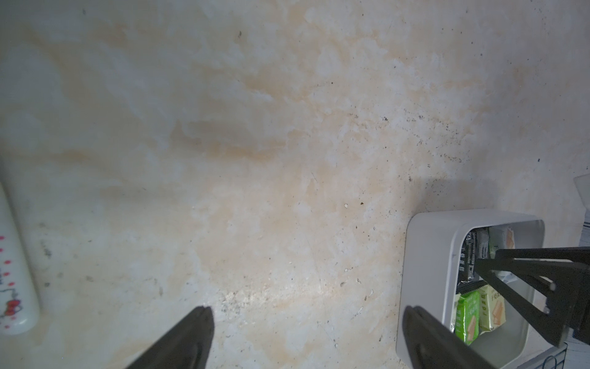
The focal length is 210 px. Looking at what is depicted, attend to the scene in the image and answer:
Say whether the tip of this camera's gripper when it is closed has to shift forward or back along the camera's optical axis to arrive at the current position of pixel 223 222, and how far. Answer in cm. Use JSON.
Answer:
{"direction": "forward", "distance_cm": 6.8}

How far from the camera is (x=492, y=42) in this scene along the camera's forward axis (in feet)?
0.892

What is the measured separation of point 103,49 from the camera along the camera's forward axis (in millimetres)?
125

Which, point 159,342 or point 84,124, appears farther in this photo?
point 84,124

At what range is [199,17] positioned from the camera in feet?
0.467

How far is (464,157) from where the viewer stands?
0.900ft

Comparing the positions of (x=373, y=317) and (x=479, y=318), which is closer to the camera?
(x=373, y=317)

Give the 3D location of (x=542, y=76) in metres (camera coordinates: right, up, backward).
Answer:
(0.395, 0.171, -0.332)

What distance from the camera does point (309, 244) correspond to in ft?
0.644

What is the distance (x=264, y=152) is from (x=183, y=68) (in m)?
0.076

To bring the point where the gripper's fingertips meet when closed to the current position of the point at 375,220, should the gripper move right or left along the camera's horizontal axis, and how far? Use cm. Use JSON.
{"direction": "right", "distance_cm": 8.4}

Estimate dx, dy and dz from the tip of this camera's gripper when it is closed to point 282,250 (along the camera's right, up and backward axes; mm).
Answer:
(-14, -1, -91)

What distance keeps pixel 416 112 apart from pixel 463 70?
0.095 meters

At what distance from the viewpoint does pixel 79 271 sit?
5.19 inches

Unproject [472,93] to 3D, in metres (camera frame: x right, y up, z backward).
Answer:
(0.226, 0.116, -0.267)

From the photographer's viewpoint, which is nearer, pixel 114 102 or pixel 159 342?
pixel 159 342

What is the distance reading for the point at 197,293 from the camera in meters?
0.162

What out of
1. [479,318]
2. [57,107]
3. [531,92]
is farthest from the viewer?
[531,92]

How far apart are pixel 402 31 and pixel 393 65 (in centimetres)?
3.4

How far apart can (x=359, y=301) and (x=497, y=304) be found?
0.211m

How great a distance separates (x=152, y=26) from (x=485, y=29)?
14.55 inches

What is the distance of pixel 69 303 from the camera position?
13.2cm

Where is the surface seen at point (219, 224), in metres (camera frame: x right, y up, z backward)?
(-0.062, -0.026, -0.162)

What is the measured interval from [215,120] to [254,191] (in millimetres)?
58

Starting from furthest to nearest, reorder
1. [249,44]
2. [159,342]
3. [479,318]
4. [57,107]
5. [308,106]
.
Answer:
[479,318], [308,106], [249,44], [57,107], [159,342]

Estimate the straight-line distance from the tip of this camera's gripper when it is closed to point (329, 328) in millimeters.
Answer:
153

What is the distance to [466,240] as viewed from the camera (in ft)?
0.819
